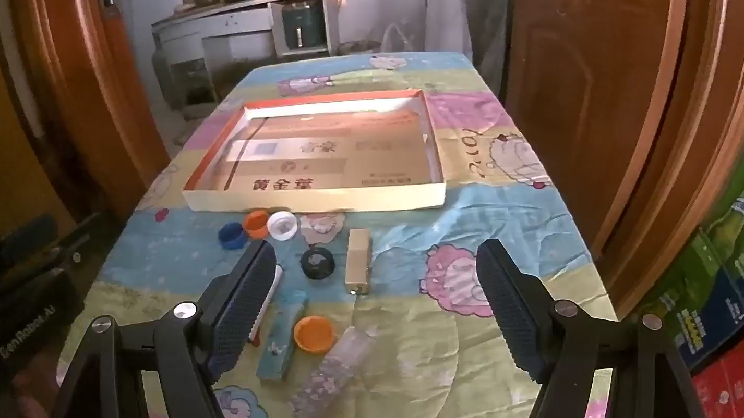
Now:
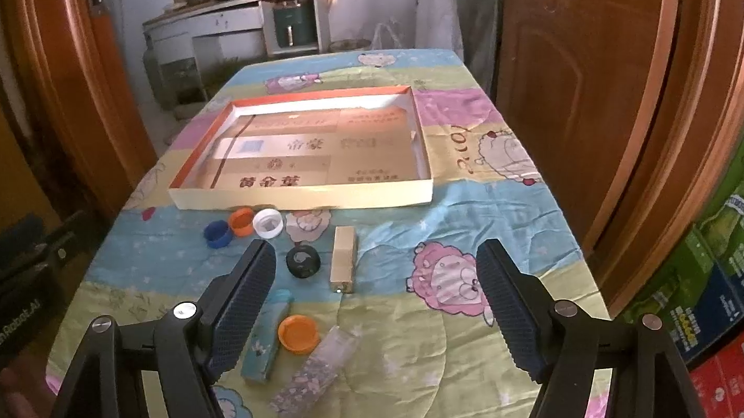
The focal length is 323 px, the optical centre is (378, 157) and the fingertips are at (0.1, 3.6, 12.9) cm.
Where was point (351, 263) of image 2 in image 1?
[365, 265]
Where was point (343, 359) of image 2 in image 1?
[359, 359]
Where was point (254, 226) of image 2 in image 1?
[268, 228]
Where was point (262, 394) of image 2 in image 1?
[278, 394]
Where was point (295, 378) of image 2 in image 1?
[312, 378]
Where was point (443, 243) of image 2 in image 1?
[455, 246]
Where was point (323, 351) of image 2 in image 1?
[339, 351]
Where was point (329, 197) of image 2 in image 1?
[343, 200]
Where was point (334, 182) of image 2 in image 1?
[347, 185]
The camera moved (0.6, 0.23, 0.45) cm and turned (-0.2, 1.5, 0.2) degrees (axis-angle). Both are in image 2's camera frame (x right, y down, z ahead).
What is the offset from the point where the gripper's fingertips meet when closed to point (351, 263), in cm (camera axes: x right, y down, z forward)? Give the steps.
Same point in image 1: (365, 265)
Lens distortion: small
With the camera's turn undone = (365, 265) rotated by (0.2, -1.5, -0.2) degrees = (357, 264)
Parallax in x = 357 − 351 = 6 px, too small to triangulate
Depth by eye ≈ 25.3 cm
Right of the camera ≈ -2.3 cm
Down from the camera ≈ 8.6 cm
From the fingertips = (right, down, depth) − fingertips = (-2.3, 8.6, 25.3) − (0.1, 3.6, 12.9) = (-2.4, 5.0, 12.4) cm
Between the fingers? no
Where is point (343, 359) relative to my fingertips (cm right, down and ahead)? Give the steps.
Same point in image 1: (359, 359)
Lens distortion: too large to triangulate
Depth by eye ≈ 19.0 cm
Right of the camera ≈ -2.5 cm
Down from the camera ≈ 13.9 cm
From the fingertips = (right, down, depth) − fingertips = (-2.5, 13.9, 19.0) − (0.1, 3.6, 12.9) = (-2.6, 10.3, 6.1) cm
Between the fingers? no
